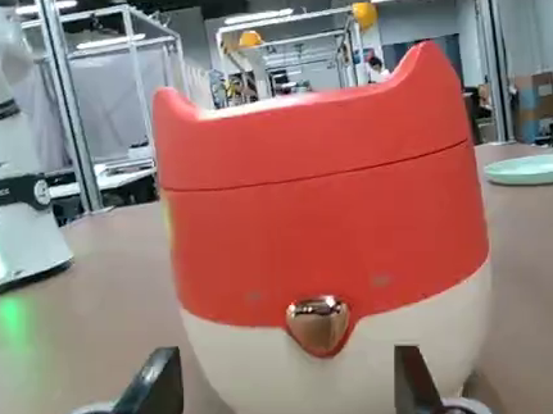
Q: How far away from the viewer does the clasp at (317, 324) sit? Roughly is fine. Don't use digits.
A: Two hundred four millimetres
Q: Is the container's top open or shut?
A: The container's top is shut.
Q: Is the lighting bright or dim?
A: Bright
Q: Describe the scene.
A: A red and white container with two ear-like points and a shiny heart-shaped piece on its front stands on a brownish table, with dark gripper fingers at the bottom of the view. A pale green dish sits to the right and part of a white machine is on the left. Metal frames and ceiling lights fill the indoor workspace behind.
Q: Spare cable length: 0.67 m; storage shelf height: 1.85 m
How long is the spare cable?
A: The spare cable is 0.67 m long.
